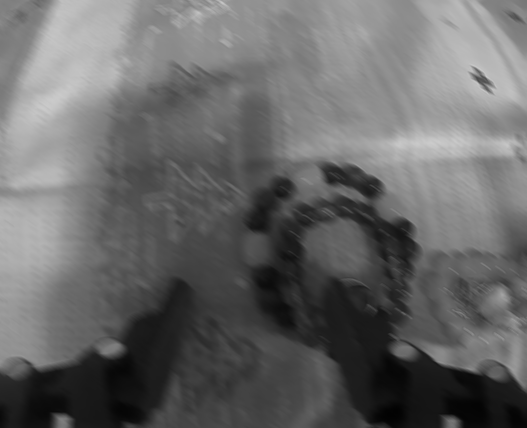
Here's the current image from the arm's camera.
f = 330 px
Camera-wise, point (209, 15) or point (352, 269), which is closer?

It looks like point (352, 269) is nearer.

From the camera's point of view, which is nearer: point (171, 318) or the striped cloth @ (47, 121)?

Point (171, 318) is closer to the camera.

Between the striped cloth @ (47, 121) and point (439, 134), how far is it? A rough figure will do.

About 21 cm.

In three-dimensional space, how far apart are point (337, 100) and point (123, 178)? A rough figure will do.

The distance is about 11 cm.

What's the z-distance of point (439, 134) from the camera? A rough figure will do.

Estimated at 15 cm.

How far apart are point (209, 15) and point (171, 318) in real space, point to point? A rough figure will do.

Just about 17 cm.

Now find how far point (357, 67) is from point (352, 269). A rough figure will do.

roughly 11 cm

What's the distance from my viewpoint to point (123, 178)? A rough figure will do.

That's 13 cm.

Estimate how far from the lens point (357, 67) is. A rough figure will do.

Around 17 cm.

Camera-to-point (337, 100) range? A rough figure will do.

I'd estimate 16 cm.

